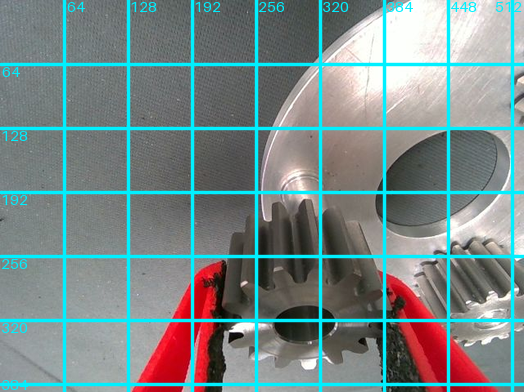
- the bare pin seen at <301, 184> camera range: 11 cm
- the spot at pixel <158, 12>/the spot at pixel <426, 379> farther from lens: The spot at pixel <158, 12>
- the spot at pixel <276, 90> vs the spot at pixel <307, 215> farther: The spot at pixel <276, 90>
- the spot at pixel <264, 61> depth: 10 cm
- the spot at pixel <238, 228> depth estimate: 14 cm
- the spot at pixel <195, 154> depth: 11 cm
